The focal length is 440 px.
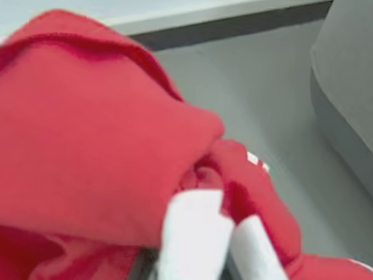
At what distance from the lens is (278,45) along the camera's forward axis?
2.636 ft

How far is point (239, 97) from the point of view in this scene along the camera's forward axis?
70.6cm

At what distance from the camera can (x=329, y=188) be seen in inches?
24.34

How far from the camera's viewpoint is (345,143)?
579mm

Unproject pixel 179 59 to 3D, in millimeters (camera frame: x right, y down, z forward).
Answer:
(-12, -126, 737)

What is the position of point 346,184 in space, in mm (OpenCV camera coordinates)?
(225, 64, 625)

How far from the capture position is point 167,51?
0.741 metres

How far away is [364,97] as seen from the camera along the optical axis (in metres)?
0.515

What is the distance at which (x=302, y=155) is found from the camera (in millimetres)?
649

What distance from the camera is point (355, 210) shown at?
599 mm

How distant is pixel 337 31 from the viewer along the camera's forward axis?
54.5 centimetres
